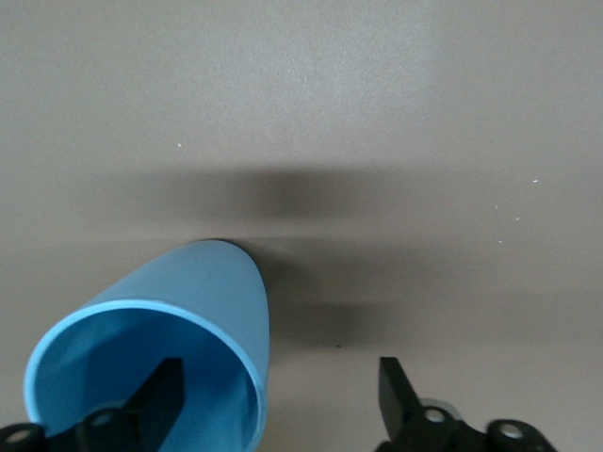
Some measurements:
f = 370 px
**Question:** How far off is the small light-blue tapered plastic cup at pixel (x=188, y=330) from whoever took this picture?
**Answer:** 0.206 m

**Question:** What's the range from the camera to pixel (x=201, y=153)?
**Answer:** 0.202 m

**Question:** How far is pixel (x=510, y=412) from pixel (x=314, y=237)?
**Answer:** 0.192 m

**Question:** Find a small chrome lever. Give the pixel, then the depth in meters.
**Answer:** I can't answer that: there isn't a small chrome lever in the photo.

